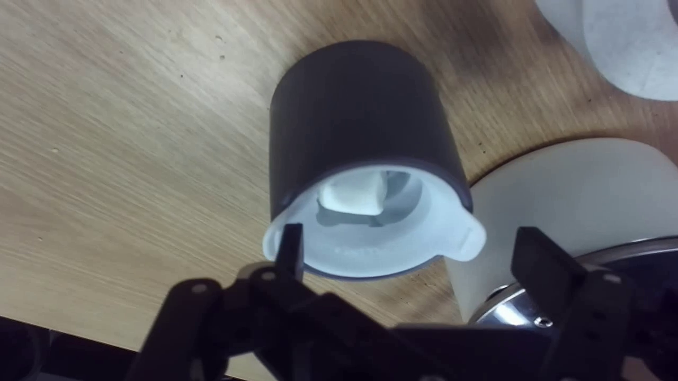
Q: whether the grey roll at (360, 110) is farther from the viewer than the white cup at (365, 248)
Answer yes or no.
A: no
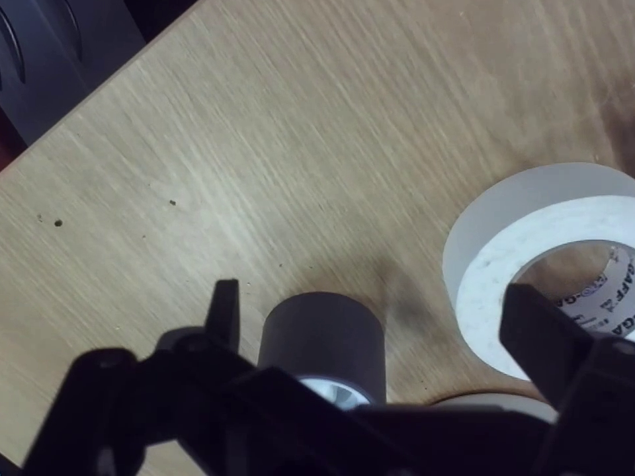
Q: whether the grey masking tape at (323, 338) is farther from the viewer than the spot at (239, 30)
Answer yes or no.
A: yes
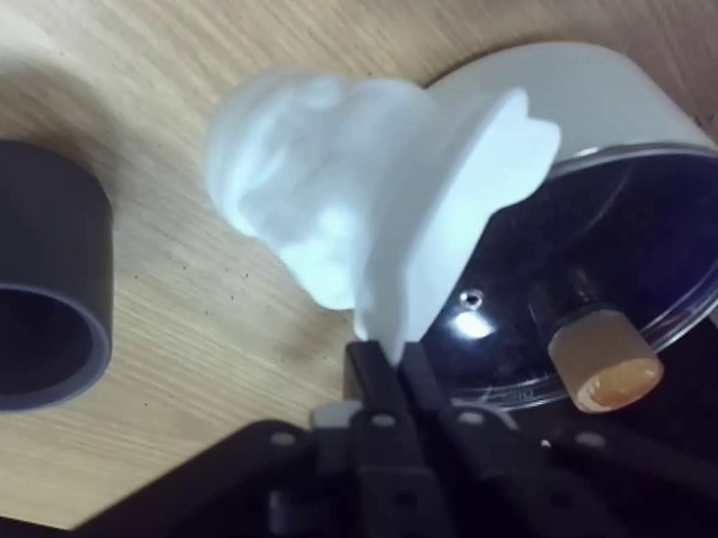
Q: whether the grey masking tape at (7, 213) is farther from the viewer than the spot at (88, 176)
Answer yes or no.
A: no
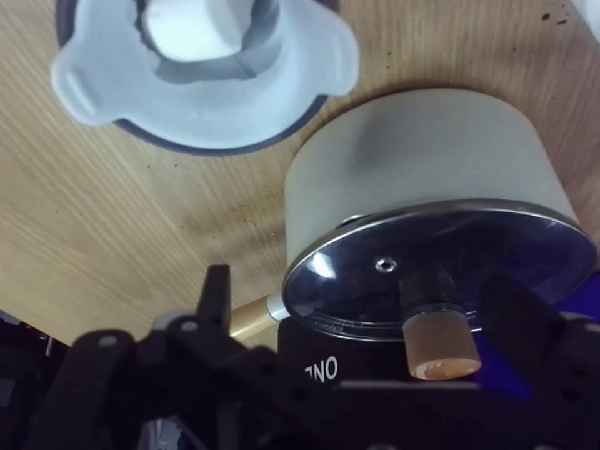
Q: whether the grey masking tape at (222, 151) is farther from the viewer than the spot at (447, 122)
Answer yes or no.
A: no
